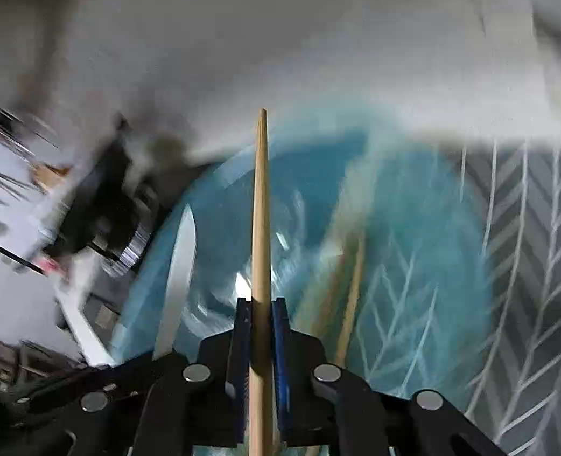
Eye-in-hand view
If you measured from the camera, how much farther would the surface at 433,262 be than the surface at 158,360?
[1] 6.5 cm [2] 10.2 cm [3] 2.7 cm [4] 4.2 cm
[1] 6.5 cm
Depth of the surface at 203,98 from the viewer?
[1] 55.0 cm [2] 326.8 cm [3] 99.7 cm [4] 180.5 cm
[1] 55.0 cm
closest to cam between the surface at 293,190 and the surface at 498,261?
[1] the surface at 293,190 [2] the surface at 498,261
[2] the surface at 498,261
The surface at 498,261 from the surface at 203,98, distance?
[1] 112.6 cm [2] 24.3 cm [3] 52.4 cm
[3] 52.4 cm
Looking at this photo, what's the depth of the surface at 271,87?
[1] 46.3 cm [2] 30.7 cm
[1] 46.3 cm
What's the distance from my viewpoint to the surface at 231,283?
[1] 66.9 cm [2] 35.8 cm
[2] 35.8 cm
